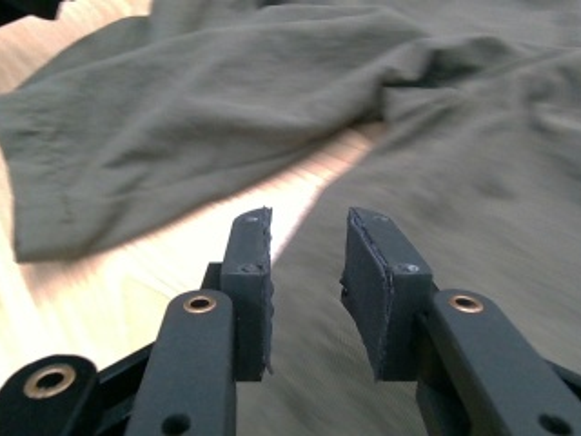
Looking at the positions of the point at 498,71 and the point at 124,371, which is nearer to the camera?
the point at 124,371

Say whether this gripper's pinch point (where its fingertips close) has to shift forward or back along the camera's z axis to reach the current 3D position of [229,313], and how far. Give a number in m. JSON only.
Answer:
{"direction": "back", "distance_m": 0.045}

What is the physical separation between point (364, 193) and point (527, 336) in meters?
0.08

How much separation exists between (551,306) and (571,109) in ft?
0.36

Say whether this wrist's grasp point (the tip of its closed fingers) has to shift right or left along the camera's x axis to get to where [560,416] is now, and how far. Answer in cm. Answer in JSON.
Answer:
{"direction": "right", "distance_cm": 2.8}

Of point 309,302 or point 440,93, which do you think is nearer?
point 309,302

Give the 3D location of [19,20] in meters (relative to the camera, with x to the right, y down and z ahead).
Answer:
(-0.249, -0.181, 0.350)

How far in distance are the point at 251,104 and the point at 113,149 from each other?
76 mm

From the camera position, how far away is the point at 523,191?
0.17 meters

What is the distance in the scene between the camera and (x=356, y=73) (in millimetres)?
220

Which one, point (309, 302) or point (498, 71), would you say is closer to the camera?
point (309, 302)

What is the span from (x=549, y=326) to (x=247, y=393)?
0.349 ft

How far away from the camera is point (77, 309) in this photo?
0.536 feet

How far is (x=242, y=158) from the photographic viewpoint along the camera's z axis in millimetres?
201

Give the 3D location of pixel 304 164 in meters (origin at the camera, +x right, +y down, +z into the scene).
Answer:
(0.007, -0.027, 0.202)

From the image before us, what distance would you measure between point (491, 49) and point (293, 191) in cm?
14.1

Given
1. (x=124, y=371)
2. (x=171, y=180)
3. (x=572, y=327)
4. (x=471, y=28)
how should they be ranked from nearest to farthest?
(x=124, y=371) → (x=572, y=327) → (x=171, y=180) → (x=471, y=28)

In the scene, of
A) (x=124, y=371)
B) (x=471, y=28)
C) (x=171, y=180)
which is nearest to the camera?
(x=124, y=371)

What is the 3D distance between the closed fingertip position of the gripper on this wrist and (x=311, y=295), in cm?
4.6

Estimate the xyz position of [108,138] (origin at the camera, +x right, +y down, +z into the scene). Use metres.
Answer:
(-0.099, -0.043, 0.211)

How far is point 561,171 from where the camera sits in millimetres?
177

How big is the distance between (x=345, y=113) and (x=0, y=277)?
0.19 meters

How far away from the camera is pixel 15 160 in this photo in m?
0.20

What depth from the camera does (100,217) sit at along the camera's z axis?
0.604 ft

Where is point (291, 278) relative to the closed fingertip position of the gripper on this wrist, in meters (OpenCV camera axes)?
(-0.005, 0.018, 0.046)

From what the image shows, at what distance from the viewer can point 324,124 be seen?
205 millimetres

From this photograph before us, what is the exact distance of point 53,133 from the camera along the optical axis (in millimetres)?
212
